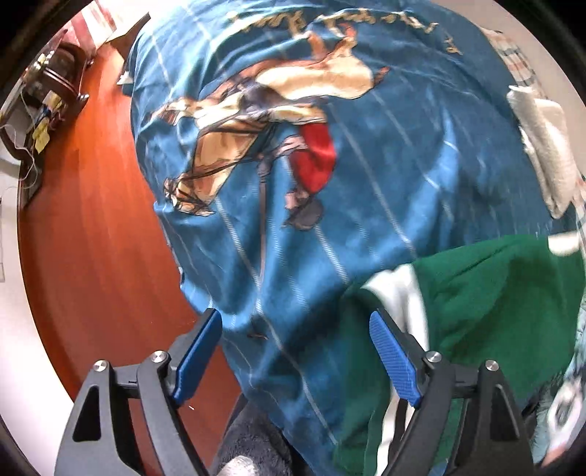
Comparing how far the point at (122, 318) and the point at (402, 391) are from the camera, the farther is the point at (122, 318).
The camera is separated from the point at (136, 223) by 0.452 m.
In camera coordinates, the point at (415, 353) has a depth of 0.072 m.
